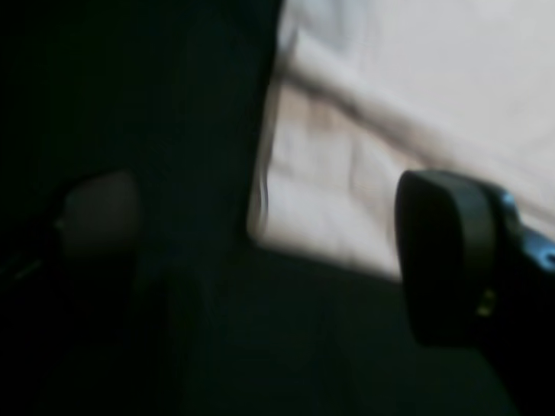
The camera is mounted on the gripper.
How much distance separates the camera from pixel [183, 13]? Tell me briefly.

223mm.

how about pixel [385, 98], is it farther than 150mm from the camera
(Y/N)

Y

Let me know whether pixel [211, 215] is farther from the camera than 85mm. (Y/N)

Y

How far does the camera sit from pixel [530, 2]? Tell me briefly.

Around 326mm.

